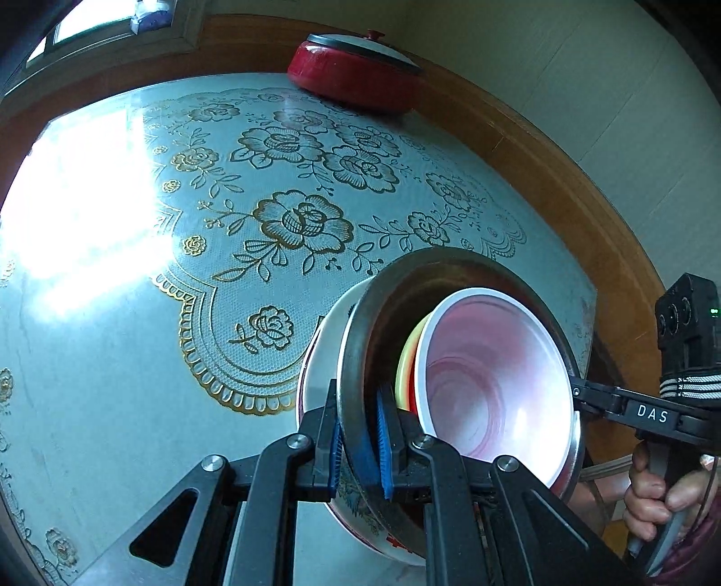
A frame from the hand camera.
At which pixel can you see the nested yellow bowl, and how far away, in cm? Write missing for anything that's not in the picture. (405, 360), 12.5 cm
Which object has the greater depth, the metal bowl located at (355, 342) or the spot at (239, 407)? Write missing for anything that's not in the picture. The spot at (239, 407).
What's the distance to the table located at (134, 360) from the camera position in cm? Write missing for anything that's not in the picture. 14.1 cm.
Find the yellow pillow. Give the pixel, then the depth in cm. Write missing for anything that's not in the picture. missing
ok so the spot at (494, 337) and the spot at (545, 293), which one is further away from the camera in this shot The spot at (545, 293).
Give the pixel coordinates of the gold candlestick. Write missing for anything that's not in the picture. missing
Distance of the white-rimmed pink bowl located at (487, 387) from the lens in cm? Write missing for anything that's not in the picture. 17.1 cm.
